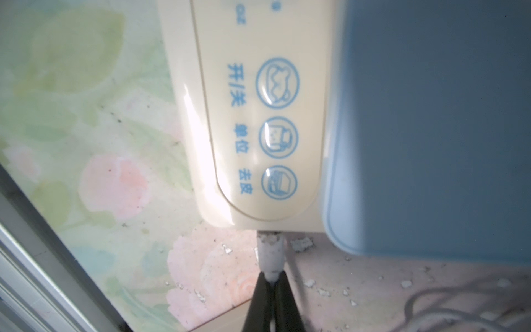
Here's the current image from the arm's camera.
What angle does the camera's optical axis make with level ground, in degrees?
68
